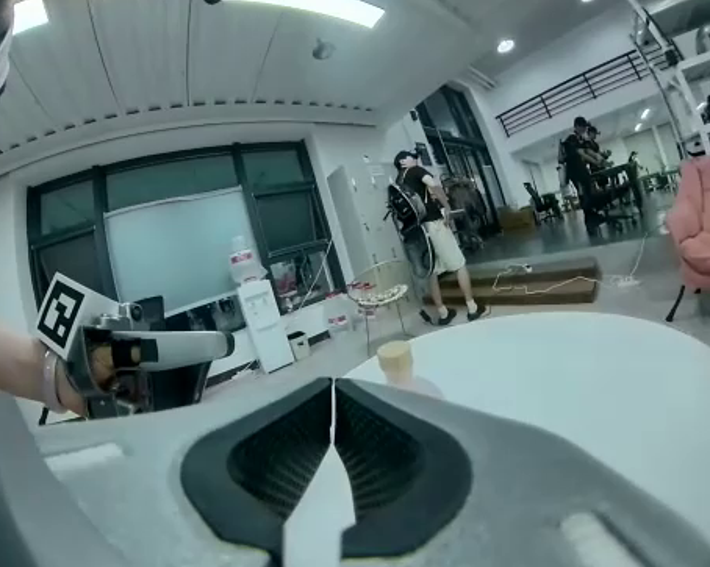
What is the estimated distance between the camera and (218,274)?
237.5 centimetres

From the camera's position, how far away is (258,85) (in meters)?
1.866

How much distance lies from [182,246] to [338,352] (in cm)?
200.6

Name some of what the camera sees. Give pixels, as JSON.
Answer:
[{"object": "round white table", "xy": [621, 385]}, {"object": "small container", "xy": [393, 363]}]

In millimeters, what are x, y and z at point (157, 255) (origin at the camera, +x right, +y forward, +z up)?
(-2092, 2014, 264)

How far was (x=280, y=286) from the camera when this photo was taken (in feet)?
8.993

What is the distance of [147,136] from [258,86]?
4.230 ft

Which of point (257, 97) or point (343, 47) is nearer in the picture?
point (343, 47)

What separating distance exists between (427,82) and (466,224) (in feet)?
7.811

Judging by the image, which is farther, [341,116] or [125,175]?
[341,116]

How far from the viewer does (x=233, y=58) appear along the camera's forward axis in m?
1.400

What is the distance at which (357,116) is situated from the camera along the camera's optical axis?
2939 mm

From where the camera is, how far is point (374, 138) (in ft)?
10.467

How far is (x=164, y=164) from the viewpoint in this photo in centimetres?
204.1

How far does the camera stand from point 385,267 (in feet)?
8.290

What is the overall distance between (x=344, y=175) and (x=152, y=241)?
2219mm

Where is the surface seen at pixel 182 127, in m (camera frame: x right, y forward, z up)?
(-1.789, 1.778, 1.613)

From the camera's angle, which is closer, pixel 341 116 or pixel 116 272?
pixel 116 272
